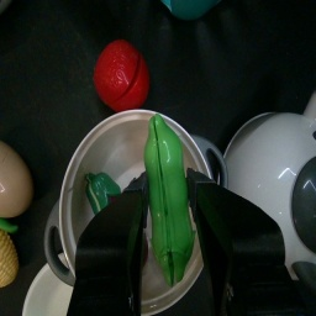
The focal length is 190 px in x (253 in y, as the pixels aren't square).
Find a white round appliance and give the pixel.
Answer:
[278, 160]

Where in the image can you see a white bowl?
(93, 155)

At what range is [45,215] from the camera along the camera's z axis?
0.237 metres

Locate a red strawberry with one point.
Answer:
(122, 73)
